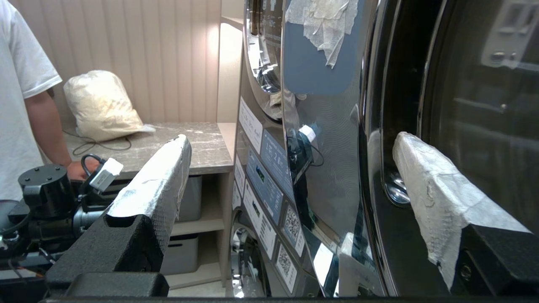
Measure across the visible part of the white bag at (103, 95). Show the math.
Physical size: about 33.6 cm
Opposite edges: (95, 70), (118, 137)
Size in pixels = sqrt((118 - 95)^2 + (137 - 70)^2) = 71 px
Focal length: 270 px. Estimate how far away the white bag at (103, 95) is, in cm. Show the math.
Distance from the camera = focal length * physical size / size in pixels = 270 * 33.6 / 71 = 127.8 cm
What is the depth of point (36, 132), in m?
0.883
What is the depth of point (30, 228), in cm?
41.4
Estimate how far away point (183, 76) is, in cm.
153.4
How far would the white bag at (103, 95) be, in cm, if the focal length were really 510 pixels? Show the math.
Distance from the camera = focal length * physical size / size in pixels = 510 * 33.6 / 71 = 241.4 cm
